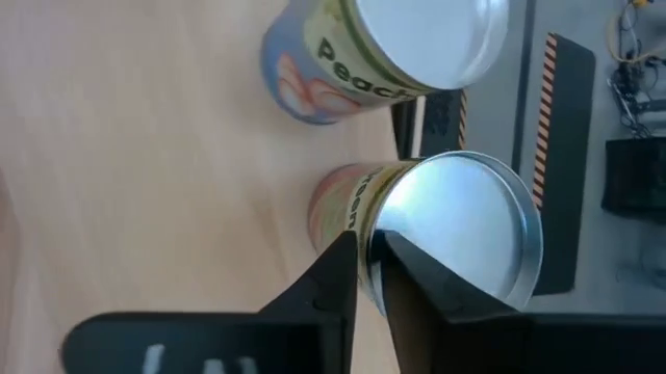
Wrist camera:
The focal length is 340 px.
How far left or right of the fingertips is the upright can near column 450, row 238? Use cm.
2.9 right
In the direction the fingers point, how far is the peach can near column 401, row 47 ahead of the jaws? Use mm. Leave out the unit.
15
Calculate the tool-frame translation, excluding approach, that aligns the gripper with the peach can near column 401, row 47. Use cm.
0.8 right / 6.0 up
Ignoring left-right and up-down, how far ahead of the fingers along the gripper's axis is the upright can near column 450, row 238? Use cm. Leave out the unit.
1.1
